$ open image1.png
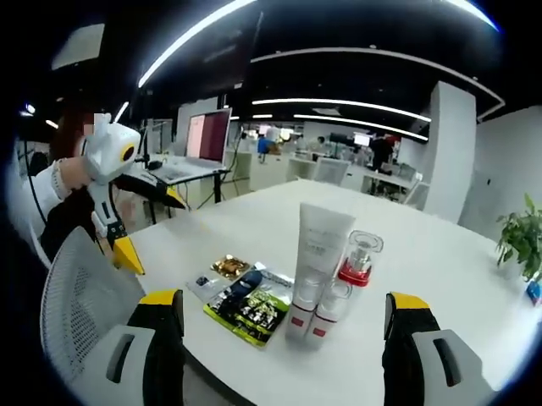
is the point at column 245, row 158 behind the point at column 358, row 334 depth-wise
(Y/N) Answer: Y
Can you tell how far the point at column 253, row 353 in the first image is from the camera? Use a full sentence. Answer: In camera coordinates, the point at column 253, row 353 in the first image has a depth of 184 mm.
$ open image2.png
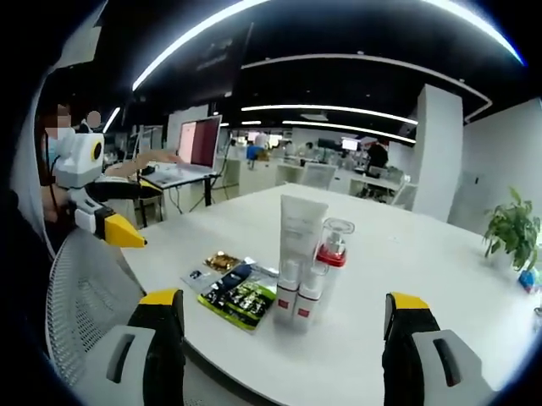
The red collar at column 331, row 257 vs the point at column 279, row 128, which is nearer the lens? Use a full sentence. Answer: Measured from the camera, the closer of the red collar at column 331, row 257 and the point at column 279, row 128 is the red collar at column 331, row 257.
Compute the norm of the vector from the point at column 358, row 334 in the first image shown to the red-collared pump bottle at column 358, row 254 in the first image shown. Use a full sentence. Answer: The 3D distance between the point at column 358, row 334 in the first image shown and the red-collared pump bottle at column 358, row 254 in the first image shown comes to 164 mm.
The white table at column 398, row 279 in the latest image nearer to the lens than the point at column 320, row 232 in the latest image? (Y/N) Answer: N
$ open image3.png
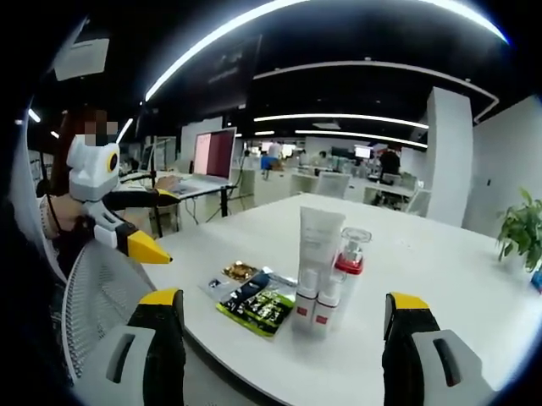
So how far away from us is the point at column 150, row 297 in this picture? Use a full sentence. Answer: The point at column 150, row 297 is at a depth of 75 mm.
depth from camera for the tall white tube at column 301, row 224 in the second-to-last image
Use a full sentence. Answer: Along the camera's viewing axis, the tall white tube at column 301, row 224 in the second-to-last image is 222 mm out.
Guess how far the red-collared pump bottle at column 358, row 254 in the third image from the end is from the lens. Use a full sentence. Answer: In camera coordinates, the red-collared pump bottle at column 358, row 254 in the third image from the end has a depth of 172 mm.
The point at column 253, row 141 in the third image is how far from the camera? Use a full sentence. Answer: The camera sees the point at column 253, row 141 in the third image at a depth of 5086 mm.
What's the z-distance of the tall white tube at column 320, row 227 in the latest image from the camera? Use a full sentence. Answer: The camera is separated from the tall white tube at column 320, row 227 in the latest image by 225 mm.
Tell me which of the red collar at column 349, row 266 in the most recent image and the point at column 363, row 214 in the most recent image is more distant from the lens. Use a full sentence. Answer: As for the red collar at column 349, row 266 in the most recent image and the point at column 363, row 214 in the most recent image, the farther away is the point at column 363, row 214 in the most recent image.
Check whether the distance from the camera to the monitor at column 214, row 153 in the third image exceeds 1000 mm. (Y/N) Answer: N
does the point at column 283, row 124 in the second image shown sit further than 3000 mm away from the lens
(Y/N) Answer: Y
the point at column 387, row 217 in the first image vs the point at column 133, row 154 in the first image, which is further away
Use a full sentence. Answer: Checking the point at column 387, row 217 in the first image against the point at column 133, row 154 in the first image, the farther from the camera turns out to be the point at column 387, row 217 in the first image.
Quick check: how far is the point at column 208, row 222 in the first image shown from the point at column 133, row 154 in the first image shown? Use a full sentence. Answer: Taking depth into account, the point at column 208, row 222 in the first image shown and the point at column 133, row 154 in the first image shown are 376 mm apart.
